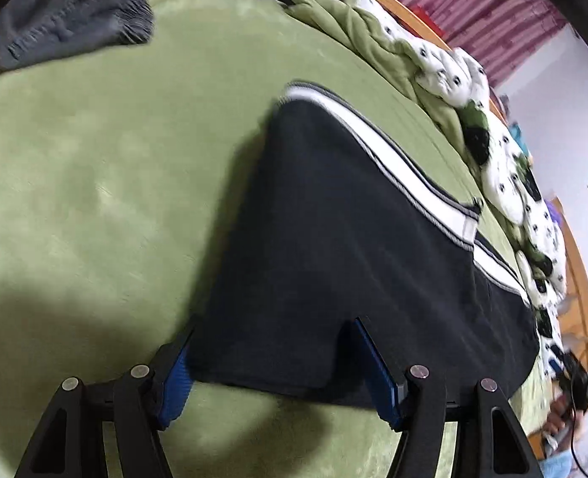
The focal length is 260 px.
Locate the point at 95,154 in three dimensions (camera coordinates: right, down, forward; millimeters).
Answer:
(-102, -46, 101)

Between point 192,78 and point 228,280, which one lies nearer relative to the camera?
point 228,280

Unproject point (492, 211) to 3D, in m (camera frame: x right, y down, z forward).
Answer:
(0.680, -0.104, 0.689)

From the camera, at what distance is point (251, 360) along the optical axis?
96 millimetres

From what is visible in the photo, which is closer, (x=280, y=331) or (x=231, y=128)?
(x=280, y=331)

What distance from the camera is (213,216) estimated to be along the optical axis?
12.7 cm

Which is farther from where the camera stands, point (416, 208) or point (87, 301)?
point (416, 208)

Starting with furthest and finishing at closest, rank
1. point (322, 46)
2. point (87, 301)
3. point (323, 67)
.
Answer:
1. point (322, 46)
2. point (323, 67)
3. point (87, 301)

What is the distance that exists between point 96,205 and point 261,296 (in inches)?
3.47

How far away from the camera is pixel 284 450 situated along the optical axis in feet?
0.286

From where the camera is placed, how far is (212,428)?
0.079 metres

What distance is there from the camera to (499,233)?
2.021 feet

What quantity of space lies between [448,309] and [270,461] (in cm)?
18.7

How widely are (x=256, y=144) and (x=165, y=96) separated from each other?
7.8 cm

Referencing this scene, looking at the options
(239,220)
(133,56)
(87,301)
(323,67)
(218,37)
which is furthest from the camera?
(323,67)

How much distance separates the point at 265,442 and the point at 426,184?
264 mm

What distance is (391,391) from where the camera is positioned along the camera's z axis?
6.5cm

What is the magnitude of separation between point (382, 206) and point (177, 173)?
147 millimetres

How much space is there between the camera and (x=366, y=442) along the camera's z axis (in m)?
0.110

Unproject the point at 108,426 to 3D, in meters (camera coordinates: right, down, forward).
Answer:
(-0.071, 0.071, 0.060)

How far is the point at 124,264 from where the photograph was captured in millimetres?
90

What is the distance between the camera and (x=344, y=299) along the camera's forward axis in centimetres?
13.3

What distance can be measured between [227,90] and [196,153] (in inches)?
3.51
